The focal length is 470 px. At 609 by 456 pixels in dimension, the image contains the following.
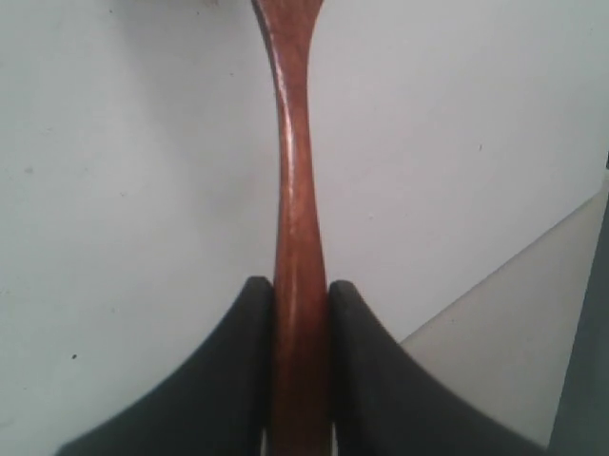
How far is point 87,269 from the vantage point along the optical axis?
11.06 inches

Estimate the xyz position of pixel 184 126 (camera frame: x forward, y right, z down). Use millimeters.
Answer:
(281, -71, -47)

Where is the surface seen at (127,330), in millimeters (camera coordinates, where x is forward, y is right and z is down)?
(310, -116, 82)

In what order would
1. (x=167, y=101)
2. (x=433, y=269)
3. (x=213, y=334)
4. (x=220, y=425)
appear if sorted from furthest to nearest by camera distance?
(x=433, y=269), (x=167, y=101), (x=213, y=334), (x=220, y=425)

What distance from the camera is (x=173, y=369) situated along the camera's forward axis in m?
0.34

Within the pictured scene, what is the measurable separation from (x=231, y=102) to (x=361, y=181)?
13.4 cm

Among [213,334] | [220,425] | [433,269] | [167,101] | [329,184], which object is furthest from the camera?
[433,269]

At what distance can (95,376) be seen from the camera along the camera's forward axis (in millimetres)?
311

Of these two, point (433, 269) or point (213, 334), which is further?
point (433, 269)

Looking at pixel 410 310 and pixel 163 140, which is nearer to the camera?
pixel 163 140

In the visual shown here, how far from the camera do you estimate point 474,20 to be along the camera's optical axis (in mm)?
389

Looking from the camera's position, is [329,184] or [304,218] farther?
[329,184]

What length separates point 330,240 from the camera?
0.39 metres

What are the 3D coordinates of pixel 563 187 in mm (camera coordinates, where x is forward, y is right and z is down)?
(578, 318, -22)

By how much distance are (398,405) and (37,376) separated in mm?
291

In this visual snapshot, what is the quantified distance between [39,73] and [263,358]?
0.20 m

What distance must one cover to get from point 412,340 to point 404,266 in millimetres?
107

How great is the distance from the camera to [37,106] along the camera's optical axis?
235 millimetres

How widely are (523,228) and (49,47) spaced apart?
0.52 m

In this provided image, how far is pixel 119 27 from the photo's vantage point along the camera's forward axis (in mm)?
243

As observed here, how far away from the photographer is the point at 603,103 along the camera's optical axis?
56.5 cm

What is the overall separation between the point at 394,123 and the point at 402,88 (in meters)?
0.03

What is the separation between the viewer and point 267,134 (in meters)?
0.32
